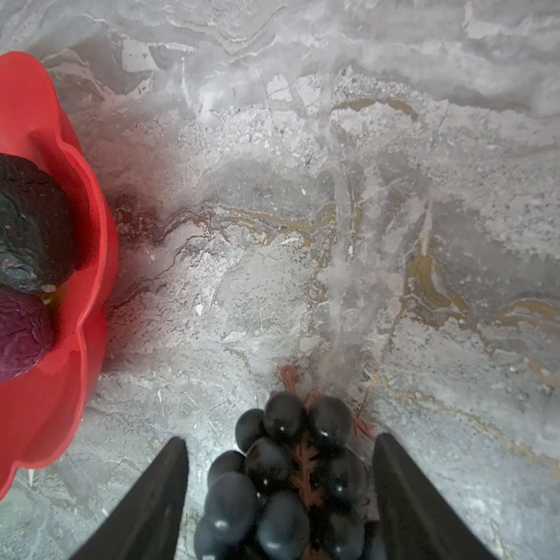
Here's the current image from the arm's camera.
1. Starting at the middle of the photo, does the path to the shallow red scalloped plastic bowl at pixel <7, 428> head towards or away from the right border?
Away from.
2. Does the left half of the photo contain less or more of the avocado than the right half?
More.
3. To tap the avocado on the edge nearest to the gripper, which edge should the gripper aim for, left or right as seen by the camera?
Right.
